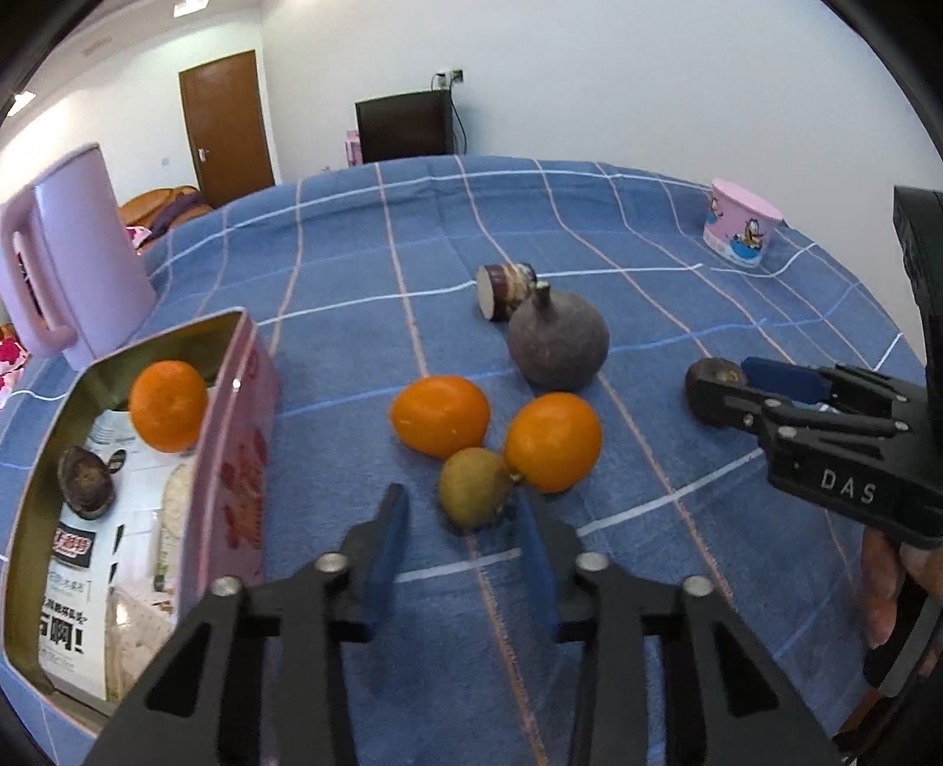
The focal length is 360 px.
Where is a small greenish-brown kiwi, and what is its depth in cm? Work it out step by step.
Pixel: (475, 495)
Endpoints: (445, 515), (503, 458)
Apparent span = sqrt((503 - 445)**2 + (515 - 458)**2) = 81 px
True span ~ 2.8 cm
Depth = focal length * true span / apparent span = 360 * 2.8 / 81 = 12.4 cm
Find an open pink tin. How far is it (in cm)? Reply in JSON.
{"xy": [236, 448], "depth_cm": 11.9}
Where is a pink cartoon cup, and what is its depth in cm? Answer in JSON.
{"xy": [740, 233], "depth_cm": 28.6}
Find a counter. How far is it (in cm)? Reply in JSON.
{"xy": [366, 248], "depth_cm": 29.5}
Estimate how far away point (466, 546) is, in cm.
12.2
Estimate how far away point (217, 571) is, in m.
0.084
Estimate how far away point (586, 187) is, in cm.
33.9
